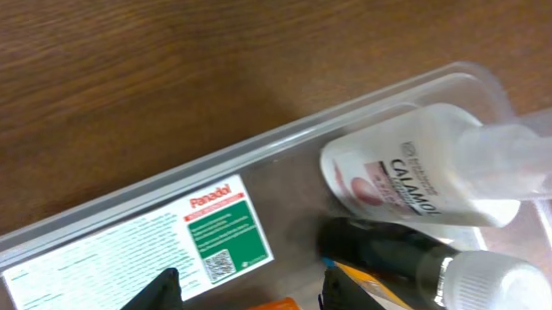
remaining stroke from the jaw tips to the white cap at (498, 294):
10 millimeters.
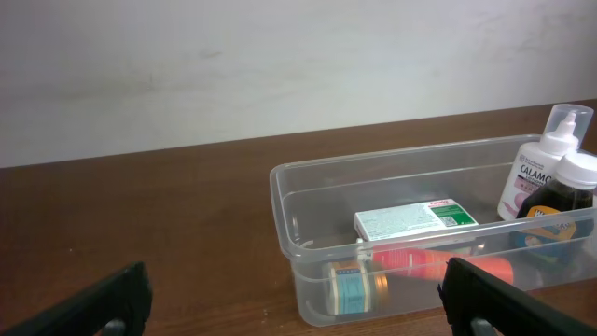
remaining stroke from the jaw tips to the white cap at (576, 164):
159 millimeters.
